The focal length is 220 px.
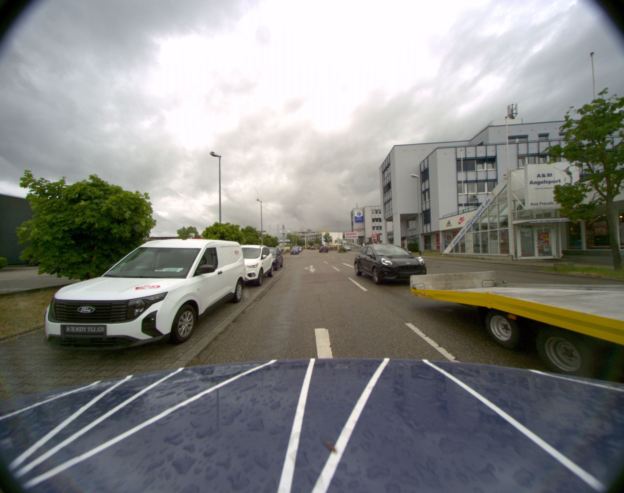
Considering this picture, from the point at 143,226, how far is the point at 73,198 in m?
1.43

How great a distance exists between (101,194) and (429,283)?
838 cm

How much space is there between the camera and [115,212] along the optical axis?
17.6 ft

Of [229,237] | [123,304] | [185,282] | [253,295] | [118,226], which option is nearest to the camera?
[123,304]

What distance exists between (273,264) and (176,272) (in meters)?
6.62

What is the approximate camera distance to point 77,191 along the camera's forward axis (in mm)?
5021

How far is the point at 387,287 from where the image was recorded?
8.20 meters

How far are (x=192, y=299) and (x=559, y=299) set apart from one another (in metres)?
6.59

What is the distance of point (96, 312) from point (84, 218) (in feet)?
11.2

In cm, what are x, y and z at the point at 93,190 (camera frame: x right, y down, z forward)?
(-538, -142, 535)

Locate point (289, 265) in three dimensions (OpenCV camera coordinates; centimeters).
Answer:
(-205, 147, 1895)

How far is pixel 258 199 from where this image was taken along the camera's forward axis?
2823cm

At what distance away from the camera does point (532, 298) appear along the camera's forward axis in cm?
434

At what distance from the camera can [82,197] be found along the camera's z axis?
5.04 meters

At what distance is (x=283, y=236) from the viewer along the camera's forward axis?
5249cm

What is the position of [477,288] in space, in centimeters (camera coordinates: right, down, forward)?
(403, 96, 539)

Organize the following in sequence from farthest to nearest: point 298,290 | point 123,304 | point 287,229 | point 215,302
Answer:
point 287,229, point 298,290, point 215,302, point 123,304

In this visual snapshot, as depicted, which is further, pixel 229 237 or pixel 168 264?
pixel 229 237

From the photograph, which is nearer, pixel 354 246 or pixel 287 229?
pixel 287 229

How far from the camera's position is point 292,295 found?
7.65 m

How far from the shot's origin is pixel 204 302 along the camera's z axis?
14.0 feet

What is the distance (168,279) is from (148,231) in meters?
2.92

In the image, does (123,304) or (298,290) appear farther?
(298,290)
